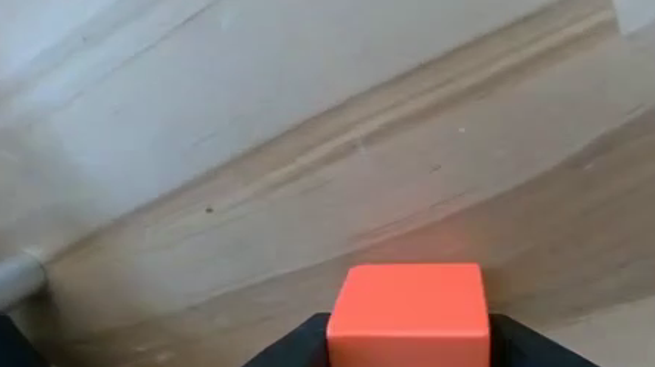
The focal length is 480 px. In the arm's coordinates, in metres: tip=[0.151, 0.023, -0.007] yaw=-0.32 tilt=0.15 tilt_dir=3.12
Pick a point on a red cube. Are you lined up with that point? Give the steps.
Red cube: pixel (412, 352)
Where the gripper would land: (417, 338)
Gap right in the picture ≈ -0.001 m
Gap up in the picture ≈ 0.008 m (measured parallel to the ground, though from here the point appears below the landing spot)
Picture right, in the arm's axes = (cos(yaw), sin(yaw)) = (cos(-0.32), sin(-0.32)) = (0.949, -0.315)
Picture up, in the arm's axes = (-sin(yaw), cos(yaw)) = (0.315, 0.949)
Move = gap right * picture right + gap up * picture up = -0.001 * (0.949, -0.315) + 0.008 * (0.315, 0.949) = (0.002, 0.008) m
Target = tip + move = (0.151, 0.023) + (0.002, 0.008) = (0.153, 0.031) m
Length of the move = sqrt(0.002^2 + 0.008^2) = 0.008 m
Lined up (within 0.02 m)? 0.008 < 0.02, so yes
